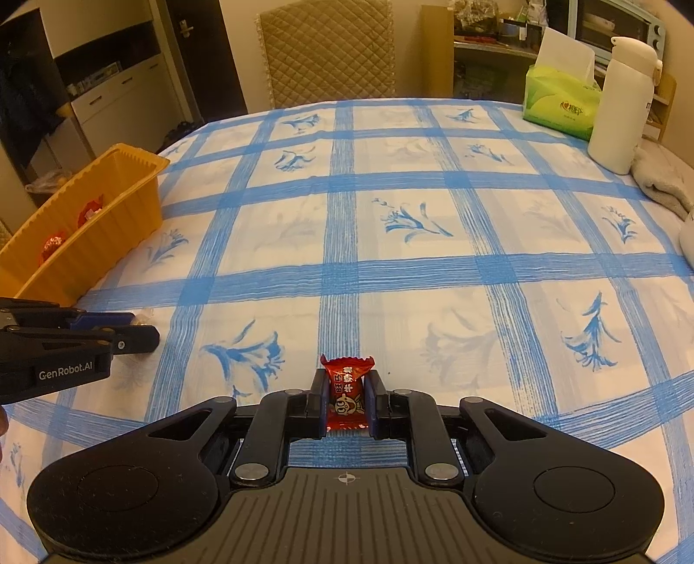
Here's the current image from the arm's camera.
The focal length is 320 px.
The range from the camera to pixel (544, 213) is 0.25 m.
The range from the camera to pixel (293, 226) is 0.26 m.
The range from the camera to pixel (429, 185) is 0.28 m.
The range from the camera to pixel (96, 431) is 0.16 m.
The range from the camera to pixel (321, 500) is 0.05 m.
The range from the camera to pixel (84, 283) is 0.24 m.
